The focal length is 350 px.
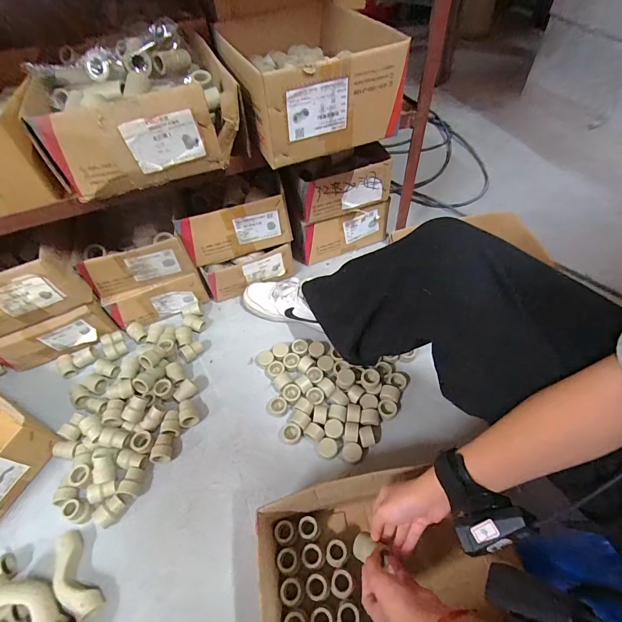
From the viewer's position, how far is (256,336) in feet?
2.501

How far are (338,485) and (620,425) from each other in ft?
1.075

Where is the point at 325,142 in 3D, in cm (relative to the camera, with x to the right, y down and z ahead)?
(2.1, -25.0, 51.9)

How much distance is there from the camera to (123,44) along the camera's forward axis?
1.611 ft

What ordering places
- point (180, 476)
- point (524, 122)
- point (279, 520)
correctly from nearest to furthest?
point (279, 520) → point (180, 476) → point (524, 122)

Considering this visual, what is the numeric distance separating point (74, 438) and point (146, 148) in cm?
49.6

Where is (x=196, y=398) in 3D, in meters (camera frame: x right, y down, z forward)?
(-0.221, 0.169, 0.681)

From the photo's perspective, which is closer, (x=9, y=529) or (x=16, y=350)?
(x=9, y=529)

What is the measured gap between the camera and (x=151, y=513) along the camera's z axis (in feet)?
1.825

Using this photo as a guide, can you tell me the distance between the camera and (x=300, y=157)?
1.698ft

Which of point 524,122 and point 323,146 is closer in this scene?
point 323,146

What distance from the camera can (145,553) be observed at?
0.533m

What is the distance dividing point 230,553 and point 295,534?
114mm

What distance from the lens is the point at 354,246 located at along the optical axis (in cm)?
86.4

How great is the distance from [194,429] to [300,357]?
233 mm

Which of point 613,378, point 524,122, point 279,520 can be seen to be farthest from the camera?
point 524,122

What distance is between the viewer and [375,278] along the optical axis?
0.480 metres

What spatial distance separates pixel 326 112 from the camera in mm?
480

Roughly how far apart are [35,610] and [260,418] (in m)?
0.383

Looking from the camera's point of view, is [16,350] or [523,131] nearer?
[16,350]

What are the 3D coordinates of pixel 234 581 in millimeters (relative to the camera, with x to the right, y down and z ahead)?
(-113, 403, 523)

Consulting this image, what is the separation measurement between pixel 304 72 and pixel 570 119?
903mm

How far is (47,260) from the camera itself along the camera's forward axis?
573mm
